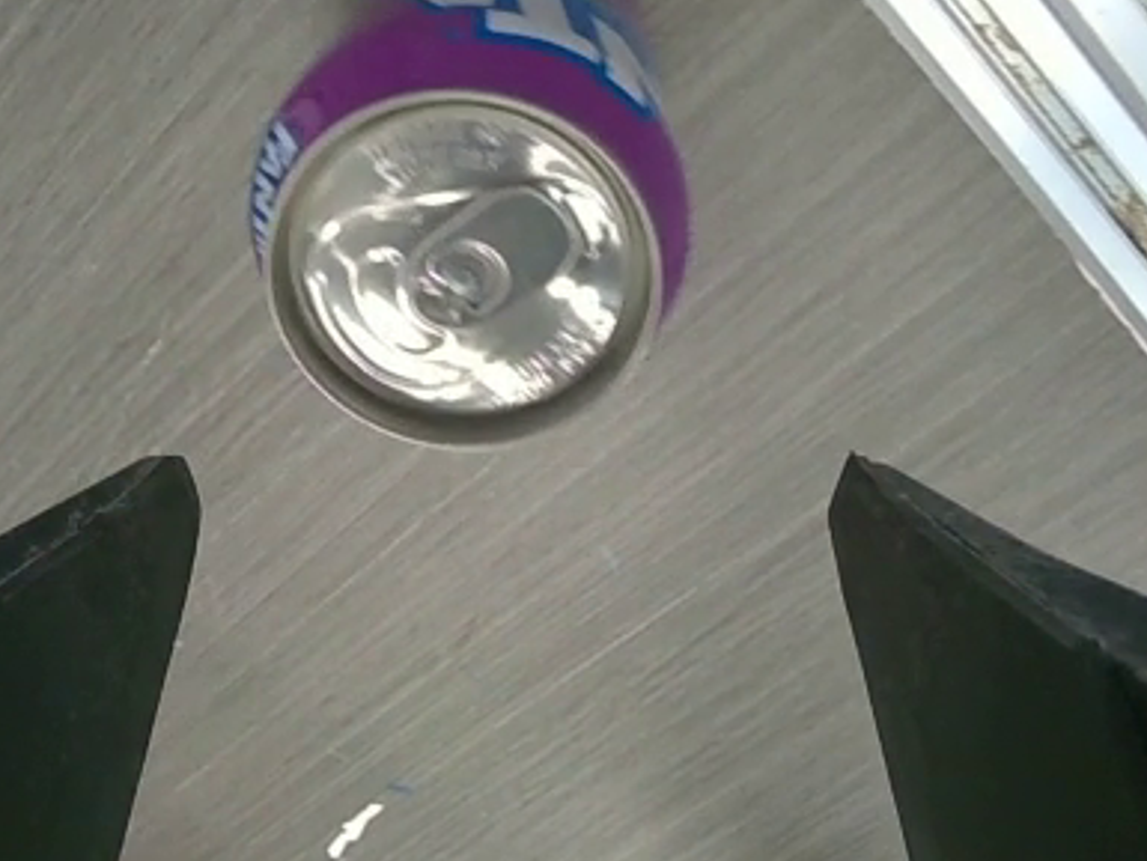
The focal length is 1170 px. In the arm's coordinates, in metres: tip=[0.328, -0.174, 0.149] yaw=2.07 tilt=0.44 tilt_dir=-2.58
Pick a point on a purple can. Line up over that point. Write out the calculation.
Purple can: pixel (460, 236)
Where the gripper would land: (515, 397)
Offset right in the picture ≈ -0.008 m
Offset up in the picture ≈ 0.026 m
Picture right, in the arm's axes = (cos(yaw), sin(yaw)) = (cos(2.07), sin(2.07)) = (-0.479, 0.878)
Picture up, in the arm's axes = (-sin(yaw), cos(yaw)) = (-0.878, -0.479)
Move = offset right × picture right + offset up × picture up = -0.008 × (-0.479, 0.878) + 0.026 × (-0.878, -0.479) = (-0.019, -0.019) m
New position = tip + move = (0.328, -0.174) + (-0.019, -0.019) = (0.309, -0.193) m
Distance to move = √((-0.019)² + (-0.019)²) = 0.027 m
Lined up before the move (within 0.02 m)? 0.027 ≥ 0.02, so no
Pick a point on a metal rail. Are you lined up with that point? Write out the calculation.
Metal rail: pixel (1079, 28)
Where the gripper would land: (515, 397)
Offset right in the picture ≈ 0.133 m
Offset up in the picture ≈ 0.027 m
Picture right, in the arm's axes = (cos(yaw), sin(yaw)) = (cos(2.07), sin(2.07)) = (-0.479, 0.878)
Picture up, in the arm's axes = (-sin(yaw), cos(yaw)) = (-0.878, -0.479)
Move = offset right × picture right + offset up × picture up = 0.133 × (-0.479, 0.878) + 0.027 × (-0.878, -0.479) = (-0.087, 0.104) m
New position = tip + move = (0.328, -0.174) + (-0.087, 0.104) = (0.241, -0.070) m
Distance to move = √((-0.087)² + 0.104²) = 0.136 m
Lined up (within 0.02 m)? 0.136 ≥ 0.02, so no
